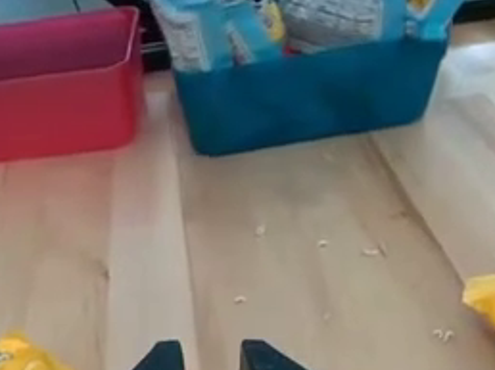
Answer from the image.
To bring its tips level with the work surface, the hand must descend 5.9 inches.
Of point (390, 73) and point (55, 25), point (390, 73) is lower.
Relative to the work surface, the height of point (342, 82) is 1.4 inches.
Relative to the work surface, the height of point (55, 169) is 0.0 inches.
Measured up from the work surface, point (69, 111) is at 1.4 inches.
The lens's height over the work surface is 9.2 inches.
